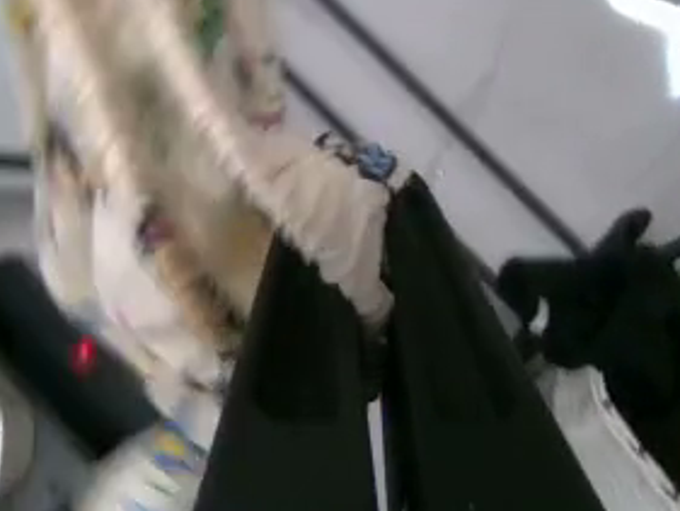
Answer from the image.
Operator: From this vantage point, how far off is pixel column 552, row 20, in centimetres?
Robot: Depth: 132.6 cm.
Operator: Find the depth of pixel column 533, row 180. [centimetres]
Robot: It's about 124.1 cm away.
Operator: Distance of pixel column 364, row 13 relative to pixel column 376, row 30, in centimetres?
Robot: Just about 3.5 cm.
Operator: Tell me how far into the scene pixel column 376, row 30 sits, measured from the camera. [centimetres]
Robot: It's about 124.0 cm away.
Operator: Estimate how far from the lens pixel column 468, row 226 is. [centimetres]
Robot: Depth: 118.5 cm.
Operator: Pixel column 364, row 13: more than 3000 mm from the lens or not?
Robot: No
